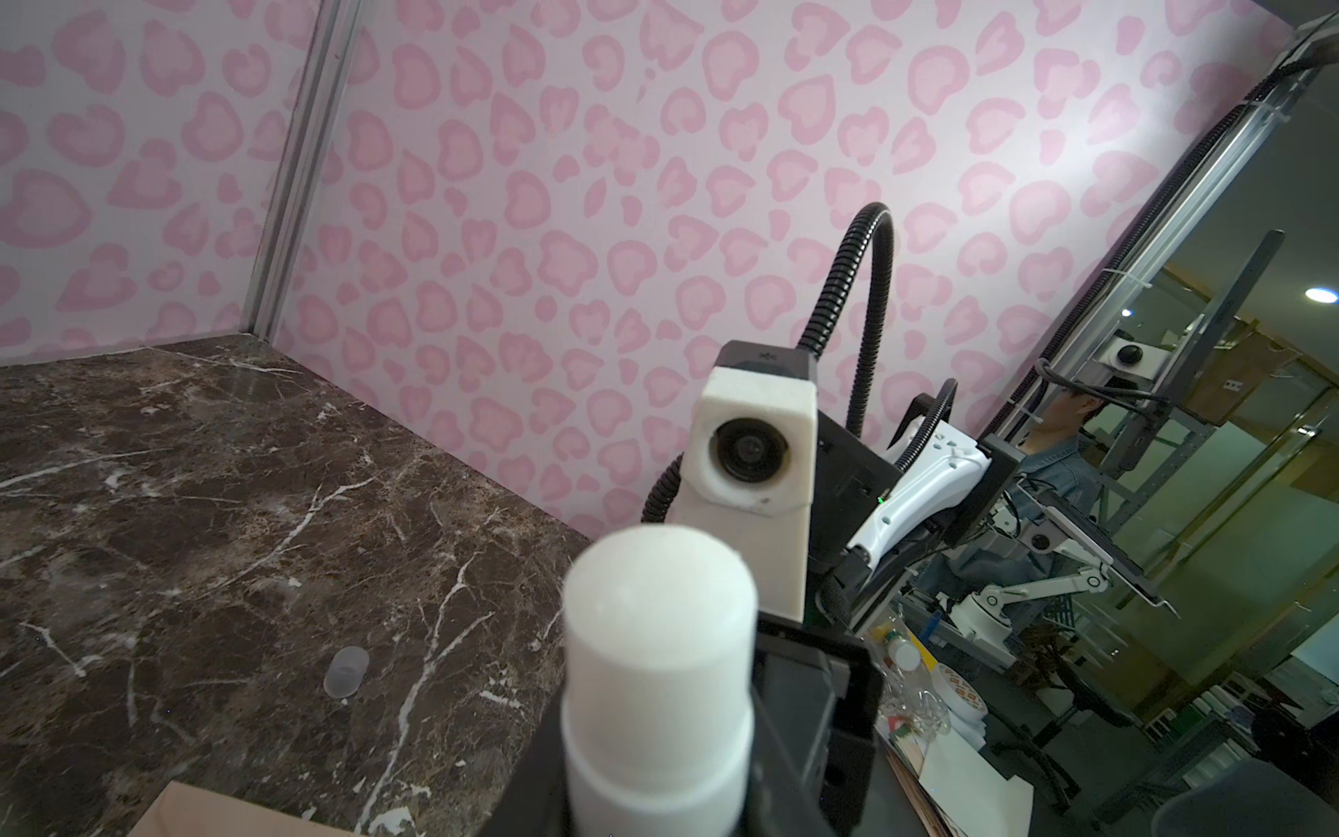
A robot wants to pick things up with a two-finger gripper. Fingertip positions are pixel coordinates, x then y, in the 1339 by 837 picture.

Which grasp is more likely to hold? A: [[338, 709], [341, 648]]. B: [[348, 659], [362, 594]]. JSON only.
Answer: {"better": "A", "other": "misses"}

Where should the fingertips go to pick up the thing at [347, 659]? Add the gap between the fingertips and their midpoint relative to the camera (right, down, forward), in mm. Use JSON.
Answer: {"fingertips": [[310, 670], [375, 684]], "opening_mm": 48, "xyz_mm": [-244, 192, 370]}

